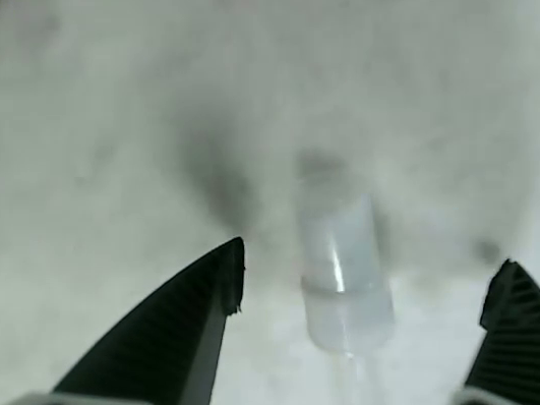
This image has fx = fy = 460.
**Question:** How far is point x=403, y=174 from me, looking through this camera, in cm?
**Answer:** 14.7 cm

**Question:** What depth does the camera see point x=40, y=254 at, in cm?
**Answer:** 18.3 cm

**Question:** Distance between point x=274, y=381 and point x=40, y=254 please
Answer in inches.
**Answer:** 4.2 in

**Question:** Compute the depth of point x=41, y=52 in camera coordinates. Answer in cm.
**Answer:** 14.9 cm

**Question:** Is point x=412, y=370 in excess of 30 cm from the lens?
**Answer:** no

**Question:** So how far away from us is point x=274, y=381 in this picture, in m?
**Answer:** 0.193 m

